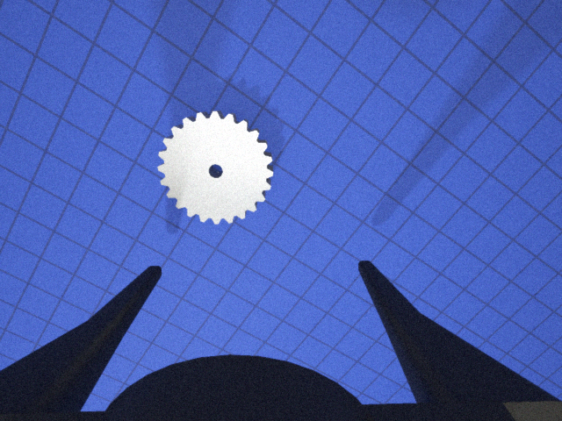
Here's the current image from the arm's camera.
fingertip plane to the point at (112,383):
14 mm
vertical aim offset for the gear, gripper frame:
Up by 54 mm
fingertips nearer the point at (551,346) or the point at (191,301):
The point at (191,301)
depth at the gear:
139 mm
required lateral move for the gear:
Left
